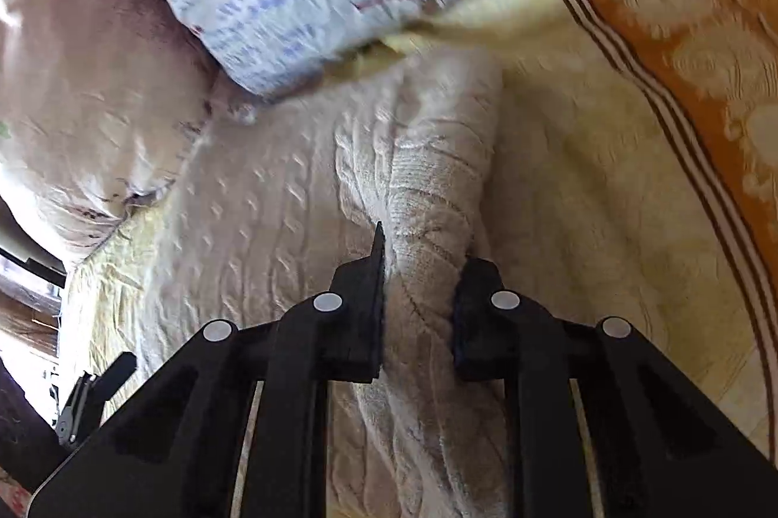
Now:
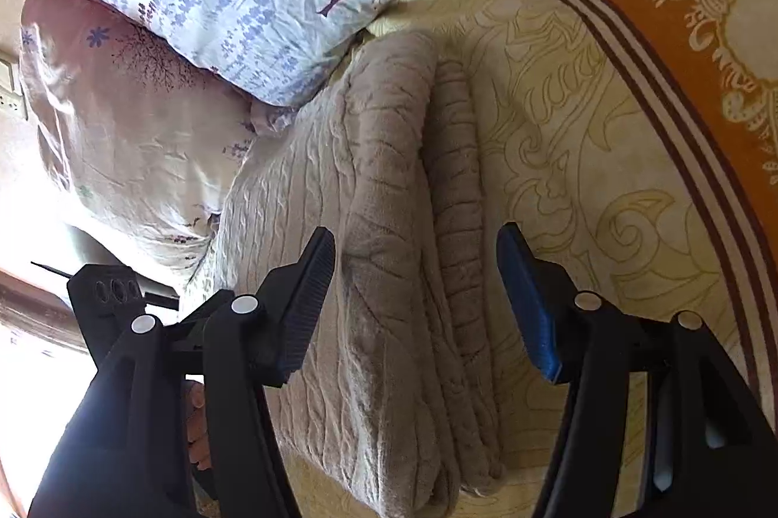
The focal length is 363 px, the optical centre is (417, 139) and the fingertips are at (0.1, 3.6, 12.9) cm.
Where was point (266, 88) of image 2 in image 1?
[250, 68]
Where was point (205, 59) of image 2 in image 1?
[193, 15]
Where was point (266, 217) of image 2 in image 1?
[264, 207]
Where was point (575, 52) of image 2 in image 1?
[635, 118]
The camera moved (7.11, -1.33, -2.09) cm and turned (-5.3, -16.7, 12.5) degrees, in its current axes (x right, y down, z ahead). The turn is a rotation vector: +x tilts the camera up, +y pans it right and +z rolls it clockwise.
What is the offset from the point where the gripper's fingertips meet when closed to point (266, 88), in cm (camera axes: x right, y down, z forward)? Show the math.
Same point in image 1: (250, 68)
Lens distortion: noticeable, but triangulation still works here
Corrected for the turn = (250, 68) rotated by (5.3, 16.7, -12.5) degrees = (350, 65)
Disparity in x = 350 - 266 = 84 px
Pixels from centre = 350 - 417 = -67 px
Depth = (focal length * move right - pixels from centre * move ahead) / disparity = (363 * 7.11 - (-67) * (-2.09)) / 84 = (2580.93 - 140.03) / 84 = 2440.9 / 84 = 29.1 cm
Right of the camera ~ -13.0 cm
Down from the camera ~ -4.4 cm
From the fingertips = (right, down, depth) - fingertips = (-13.0, -4.4, 29.1) - (0.1, 3.6, 12.9) = (-13.1, -8.0, 16.2) cm
If I closed now, would that point be between the fingertips? no
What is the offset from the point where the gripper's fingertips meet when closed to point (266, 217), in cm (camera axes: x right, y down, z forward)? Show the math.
Same point in image 1: (264, 207)
Lens distortion: small
Corrected for the turn = (264, 207) rotated by (5.3, 16.7, -12.5) degrees = (391, 187)
Disparity in x = 391 - 266 = 125 px
Pixels from centre = 391 - 417 = -26 px
Depth = (focal length * move right - pixels from centre * move ahead) / disparity = (363 * 7.11 - (-26) * (-2.09)) / 125 = (2580.93 - 54.34) / 125 = 2526.59 / 125 = 20.2 cm
Right of the camera ~ -9.1 cm
Down from the camera ~ 4.7 cm
From the fingertips = (right, down, depth) - fingertips = (-9.1, 4.7, 20.2) - (0.1, 3.6, 12.9) = (-9.2, 1.1, 7.3) cm
If I closed now, would that point be between the fingertips? no
